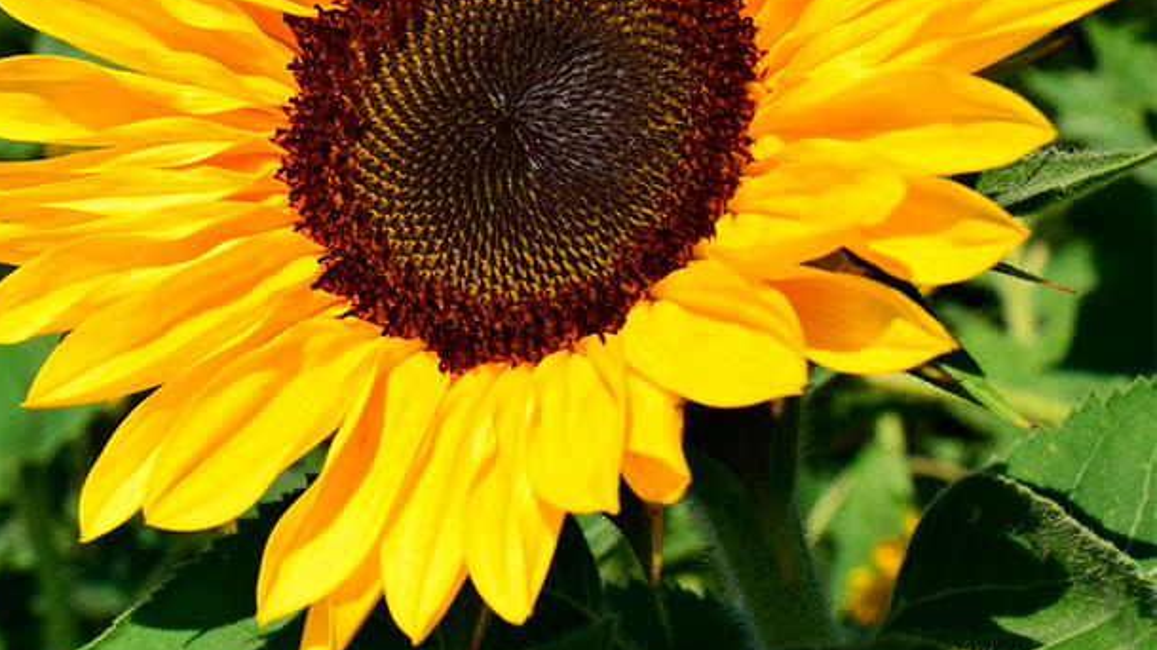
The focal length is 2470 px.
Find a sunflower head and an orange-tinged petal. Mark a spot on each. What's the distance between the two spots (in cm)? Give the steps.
Sunflower head: pixel (496, 59), depth: about 43.2 cm
Orange-tinged petal: pixel (912, 116), depth: about 35.8 cm
Offset across the image: about 6.1 cm
Depth offset = 43.2 - 35.8 = 7.4 cm
Total distance = sqrt(offset across the image^2 + depth offset^2) = sqrt(6.1^2 + 7.4^2) = 9.6 cm
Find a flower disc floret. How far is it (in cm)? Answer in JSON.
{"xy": [519, 116], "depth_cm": 41.9}
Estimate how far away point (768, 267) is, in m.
0.36
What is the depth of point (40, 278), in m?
0.40
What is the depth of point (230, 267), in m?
0.41
